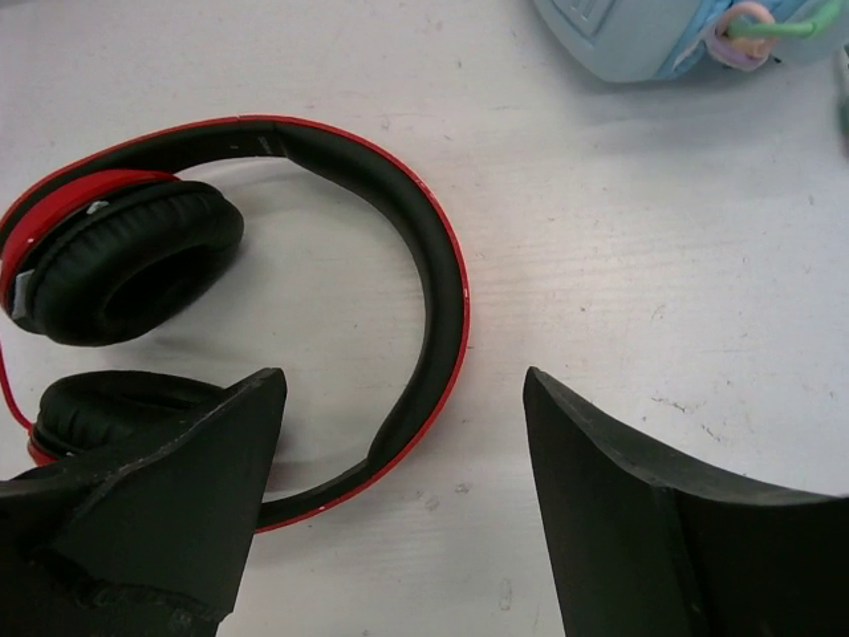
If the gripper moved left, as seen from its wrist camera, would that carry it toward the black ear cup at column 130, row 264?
Yes.
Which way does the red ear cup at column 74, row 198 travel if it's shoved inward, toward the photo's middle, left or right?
Right.
